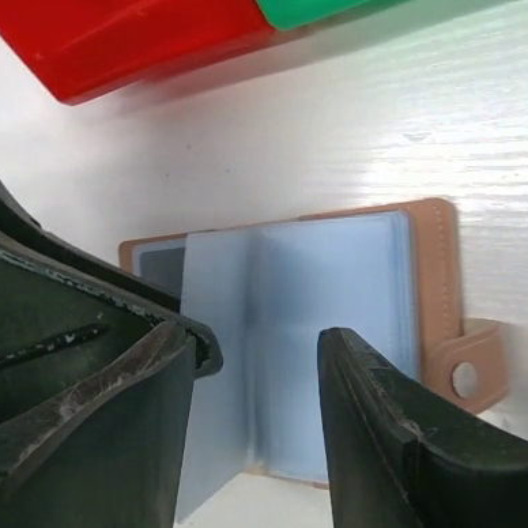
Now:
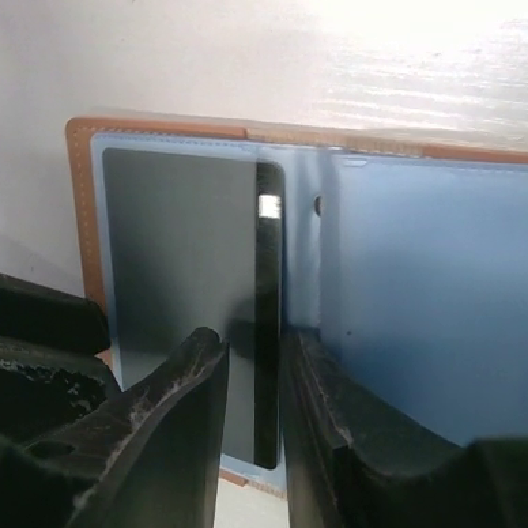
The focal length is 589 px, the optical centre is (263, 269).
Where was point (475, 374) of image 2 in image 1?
hidden
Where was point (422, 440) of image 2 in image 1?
on the gripper
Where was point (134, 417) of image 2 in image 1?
on the gripper
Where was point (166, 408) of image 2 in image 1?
on the gripper
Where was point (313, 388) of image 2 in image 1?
on the gripper
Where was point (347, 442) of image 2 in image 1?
on the gripper
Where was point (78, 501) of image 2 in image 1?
on the gripper
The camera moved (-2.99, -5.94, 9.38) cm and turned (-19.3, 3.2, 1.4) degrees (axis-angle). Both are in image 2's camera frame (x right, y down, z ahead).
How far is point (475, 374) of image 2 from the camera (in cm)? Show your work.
In image 1: hidden, so can't triangulate
Depth by eye ≈ 12.8 cm
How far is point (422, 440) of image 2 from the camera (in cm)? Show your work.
In image 1: it moves with the camera, so can't triangulate
Depth by eye ≈ 7.7 cm
